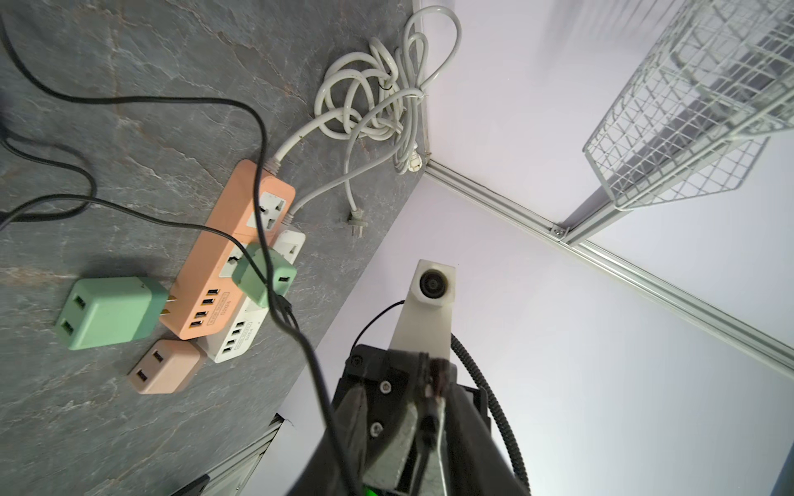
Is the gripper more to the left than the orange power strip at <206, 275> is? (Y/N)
N
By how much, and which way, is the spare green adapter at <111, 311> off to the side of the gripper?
left by 19.6 cm
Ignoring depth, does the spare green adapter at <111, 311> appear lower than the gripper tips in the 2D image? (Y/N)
N
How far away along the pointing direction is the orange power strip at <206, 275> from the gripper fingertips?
14.3 cm
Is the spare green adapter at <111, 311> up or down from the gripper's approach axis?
down
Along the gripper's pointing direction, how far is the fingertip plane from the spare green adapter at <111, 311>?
8.7 cm
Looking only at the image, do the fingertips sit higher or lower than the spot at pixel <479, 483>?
higher
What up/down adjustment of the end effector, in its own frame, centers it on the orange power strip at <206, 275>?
down by 4.4 cm
